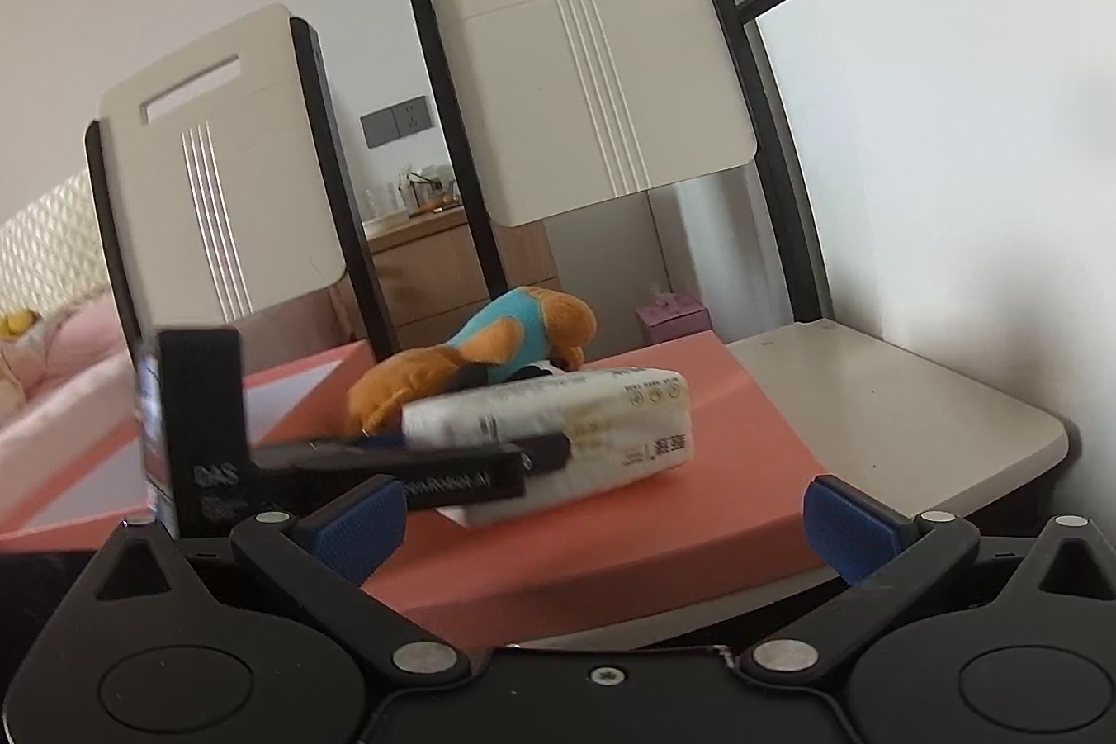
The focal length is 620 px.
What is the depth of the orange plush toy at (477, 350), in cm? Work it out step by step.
Real span ≈ 18.9 cm
Endpoints: (350, 390), (593, 314)
Span in pixels = sqrt((593 - 350)^2 + (390 - 314)^2) = 255 px
Depth = focal length * real span / span in pixels = 620 * 18.9 / 255 = 46.0 cm
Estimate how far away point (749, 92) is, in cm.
60.7
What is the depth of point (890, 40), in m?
0.390
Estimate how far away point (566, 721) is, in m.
0.048
